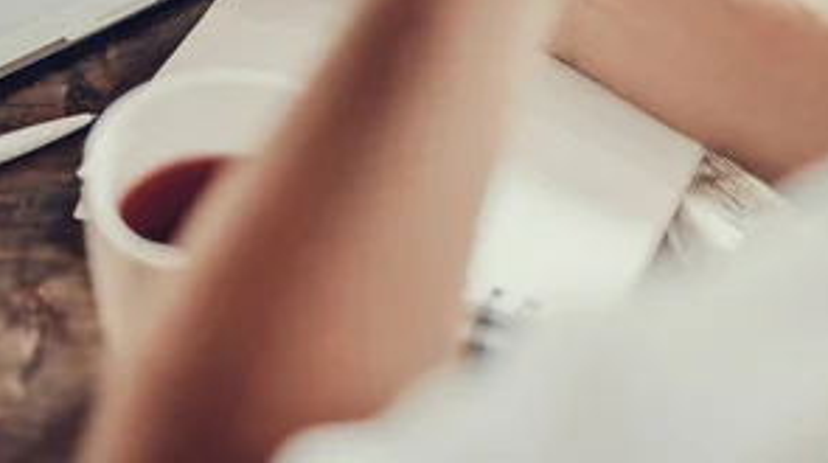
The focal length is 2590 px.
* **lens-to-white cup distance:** 889 millimetres
